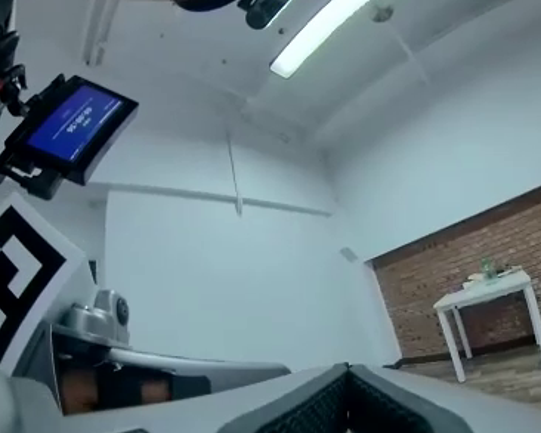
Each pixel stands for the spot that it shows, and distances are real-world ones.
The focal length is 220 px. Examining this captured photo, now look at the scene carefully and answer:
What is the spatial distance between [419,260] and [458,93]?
6.250ft

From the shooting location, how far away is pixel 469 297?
1143 mm

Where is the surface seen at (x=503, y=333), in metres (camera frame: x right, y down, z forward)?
(2.080, 1.049, 1.119)

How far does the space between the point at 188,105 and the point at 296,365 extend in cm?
259.9

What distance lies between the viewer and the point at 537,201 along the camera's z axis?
1064 millimetres

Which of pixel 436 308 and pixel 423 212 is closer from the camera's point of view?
pixel 436 308

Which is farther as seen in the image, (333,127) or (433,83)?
(333,127)

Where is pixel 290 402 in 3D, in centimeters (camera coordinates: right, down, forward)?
(0.2, 6.4, 6.3)

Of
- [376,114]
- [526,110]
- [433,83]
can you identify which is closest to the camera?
[526,110]

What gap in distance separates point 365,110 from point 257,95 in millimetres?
1285

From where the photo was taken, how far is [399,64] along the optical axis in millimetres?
1885

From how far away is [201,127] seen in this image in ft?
7.360

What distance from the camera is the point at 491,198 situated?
1359 millimetres

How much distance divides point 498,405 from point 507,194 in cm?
229.3

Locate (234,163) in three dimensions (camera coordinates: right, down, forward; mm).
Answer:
(-355, -508, 2256)

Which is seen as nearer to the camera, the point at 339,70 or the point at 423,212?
the point at 423,212

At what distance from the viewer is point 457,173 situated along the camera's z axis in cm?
165.4

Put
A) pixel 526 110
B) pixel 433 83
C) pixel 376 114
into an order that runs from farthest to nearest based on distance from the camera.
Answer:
1. pixel 376 114
2. pixel 433 83
3. pixel 526 110

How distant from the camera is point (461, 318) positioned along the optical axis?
58.96 inches

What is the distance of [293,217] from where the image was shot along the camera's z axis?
2.372 m

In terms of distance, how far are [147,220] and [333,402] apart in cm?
179.2

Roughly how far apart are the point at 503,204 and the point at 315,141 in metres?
2.373

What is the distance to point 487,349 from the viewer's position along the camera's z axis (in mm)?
1208
